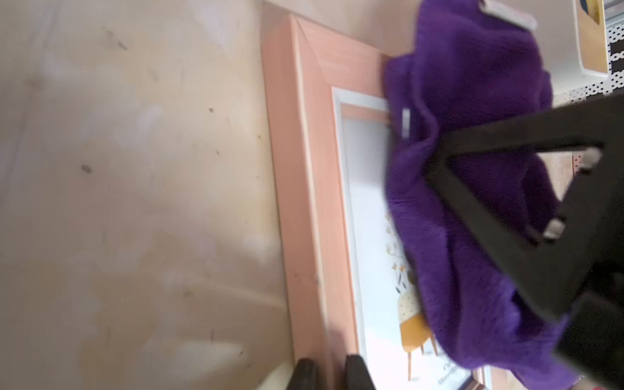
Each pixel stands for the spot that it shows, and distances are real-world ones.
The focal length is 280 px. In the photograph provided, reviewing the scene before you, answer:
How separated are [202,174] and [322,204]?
0.128 ft

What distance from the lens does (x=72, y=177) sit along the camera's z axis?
7.1 centimetres

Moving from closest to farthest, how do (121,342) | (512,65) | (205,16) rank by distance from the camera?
1. (121,342)
2. (205,16)
3. (512,65)

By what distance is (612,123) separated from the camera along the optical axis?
0.257ft

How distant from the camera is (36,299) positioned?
0.065 m

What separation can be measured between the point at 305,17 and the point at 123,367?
12.9cm

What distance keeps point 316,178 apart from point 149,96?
2.07 inches

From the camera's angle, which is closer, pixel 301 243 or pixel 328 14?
pixel 301 243

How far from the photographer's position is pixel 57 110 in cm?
7.1

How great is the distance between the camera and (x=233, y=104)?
97 millimetres

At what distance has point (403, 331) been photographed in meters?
0.124

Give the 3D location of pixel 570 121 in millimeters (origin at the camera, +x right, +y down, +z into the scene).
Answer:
(83, -22, 88)

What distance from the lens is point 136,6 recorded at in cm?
8.3

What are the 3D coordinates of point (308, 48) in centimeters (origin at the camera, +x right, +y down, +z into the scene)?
(-0.1, -4.6, 9.7)

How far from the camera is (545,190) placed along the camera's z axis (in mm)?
114

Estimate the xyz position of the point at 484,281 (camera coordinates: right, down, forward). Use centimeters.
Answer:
(7.1, 3.4, 11.1)

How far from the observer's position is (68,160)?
71mm

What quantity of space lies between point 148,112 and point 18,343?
59mm

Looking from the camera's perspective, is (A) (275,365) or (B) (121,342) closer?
(B) (121,342)

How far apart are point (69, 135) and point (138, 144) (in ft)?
0.047

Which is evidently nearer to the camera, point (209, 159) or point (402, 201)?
point (209, 159)

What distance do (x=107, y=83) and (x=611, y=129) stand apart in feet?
0.460

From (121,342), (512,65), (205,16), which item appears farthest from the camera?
(512,65)
